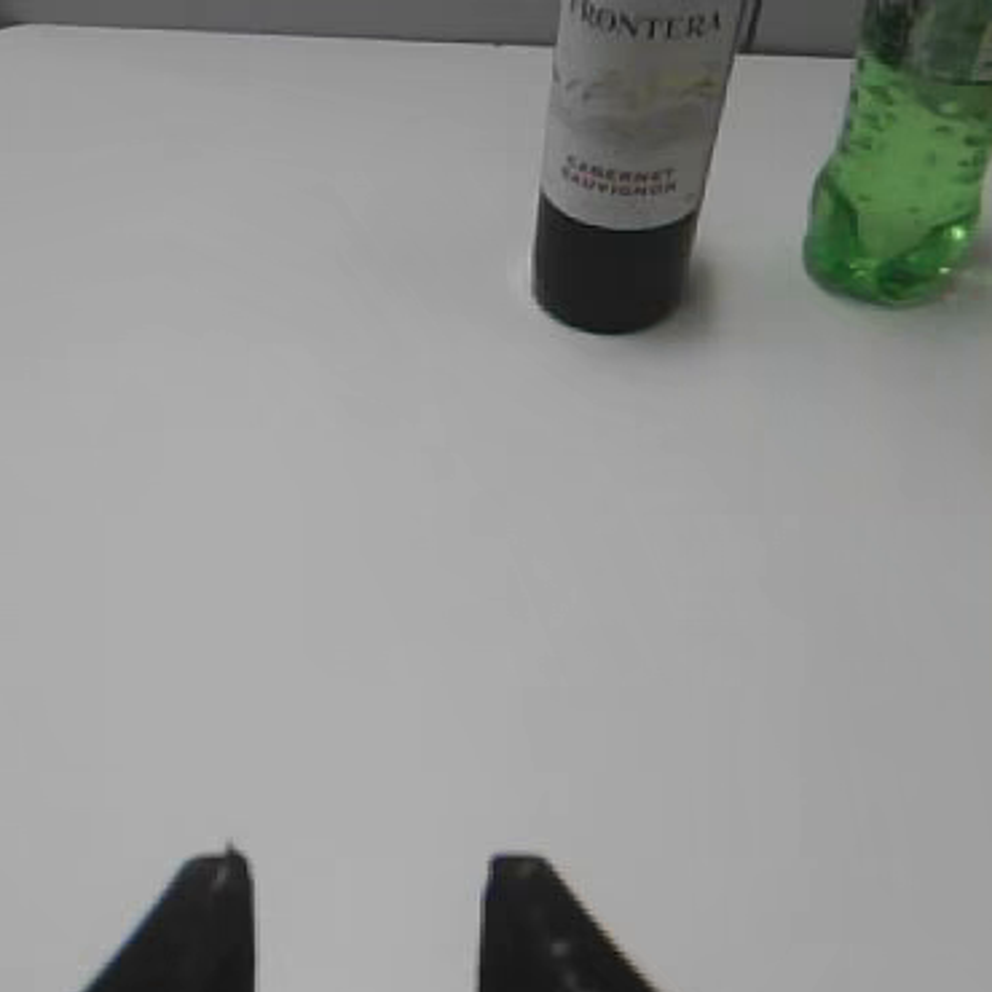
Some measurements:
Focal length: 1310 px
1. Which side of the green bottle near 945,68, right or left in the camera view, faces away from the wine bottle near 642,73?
right
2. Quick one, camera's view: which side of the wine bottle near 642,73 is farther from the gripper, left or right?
right
